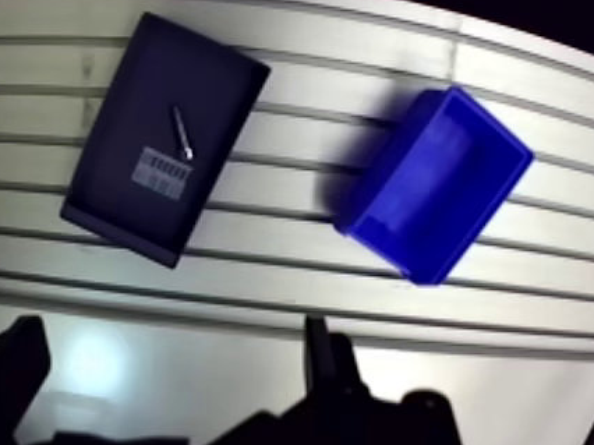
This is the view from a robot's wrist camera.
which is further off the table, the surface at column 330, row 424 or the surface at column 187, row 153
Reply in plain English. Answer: It's the surface at column 330, row 424.
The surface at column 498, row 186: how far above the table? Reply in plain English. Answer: It's 6.2 cm up.
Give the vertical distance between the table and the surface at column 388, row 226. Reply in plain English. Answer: Its height is 0.0 cm.
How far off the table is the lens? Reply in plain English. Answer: The camera is at 50.4 cm.
